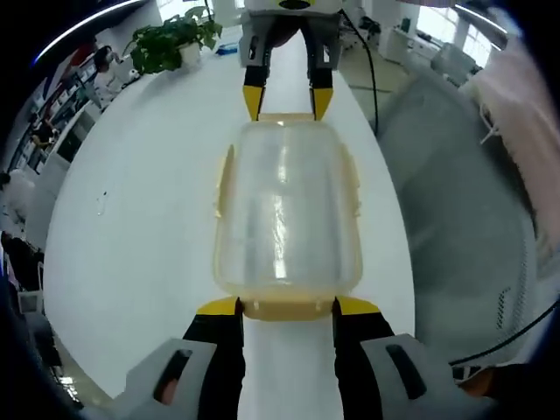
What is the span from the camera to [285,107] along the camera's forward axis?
33.2 cm

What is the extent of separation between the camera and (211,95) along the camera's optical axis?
0.38 metres

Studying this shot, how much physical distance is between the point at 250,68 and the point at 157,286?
294mm

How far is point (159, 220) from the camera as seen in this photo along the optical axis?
241 mm

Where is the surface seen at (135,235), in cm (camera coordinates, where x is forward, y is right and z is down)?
(23.2, -25.0, 4.2)

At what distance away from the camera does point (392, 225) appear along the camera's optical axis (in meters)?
0.23

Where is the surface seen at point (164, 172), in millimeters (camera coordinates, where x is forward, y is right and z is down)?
(279, -218, -68)

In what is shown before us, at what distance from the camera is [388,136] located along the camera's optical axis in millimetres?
319

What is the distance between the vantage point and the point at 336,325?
3.16 inches

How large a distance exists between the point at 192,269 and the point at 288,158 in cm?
18.3

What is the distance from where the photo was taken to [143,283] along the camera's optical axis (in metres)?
0.20

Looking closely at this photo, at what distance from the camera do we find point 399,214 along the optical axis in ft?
0.76

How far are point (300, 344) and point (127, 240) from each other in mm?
310

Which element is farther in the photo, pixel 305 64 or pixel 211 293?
pixel 305 64

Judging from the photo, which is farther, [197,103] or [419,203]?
[197,103]

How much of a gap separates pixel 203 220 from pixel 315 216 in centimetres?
15.1

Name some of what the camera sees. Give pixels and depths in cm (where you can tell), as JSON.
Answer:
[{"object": "white table", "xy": [140, 219], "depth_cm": 24.3}, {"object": "container", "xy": [287, 210], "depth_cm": 19.4}, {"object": "side latches", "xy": [222, 179]}, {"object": "grey sleeve", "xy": [455, 201]}, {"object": "potted plant", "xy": [175, 39]}]

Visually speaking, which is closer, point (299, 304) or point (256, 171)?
point (299, 304)
